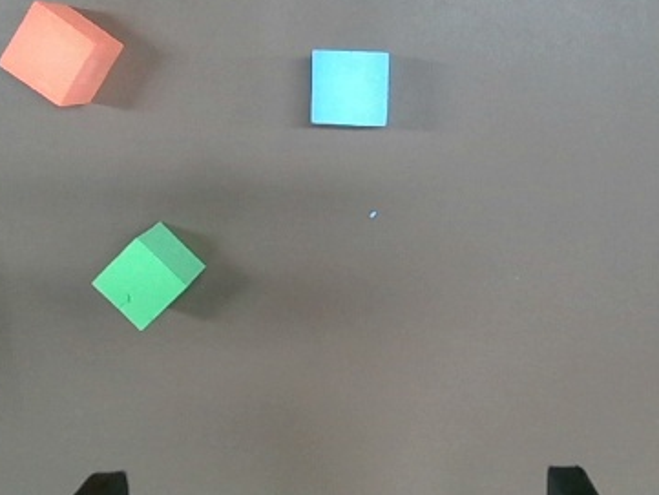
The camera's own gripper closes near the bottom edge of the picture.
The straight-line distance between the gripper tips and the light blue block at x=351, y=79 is 43.8cm.
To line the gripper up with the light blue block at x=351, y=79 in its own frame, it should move 1.3cm to the left and 12.7cm up.
